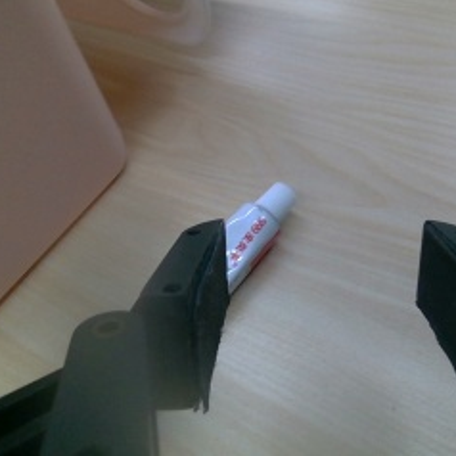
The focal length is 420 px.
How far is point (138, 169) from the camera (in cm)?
22.8
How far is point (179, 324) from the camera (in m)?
0.07
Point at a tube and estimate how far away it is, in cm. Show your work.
Position in the image: (259, 234)
Edge pixels: (230, 218), (269, 248)
Size in pixels = √((269 - 230)² + (248 - 218)²) = 49 px
True size ≈ 2.2 cm
Distance from the camera = focal length · true size / size in pixels = 420 · 2.2 / 49 = 18.9 cm
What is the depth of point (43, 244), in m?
0.20
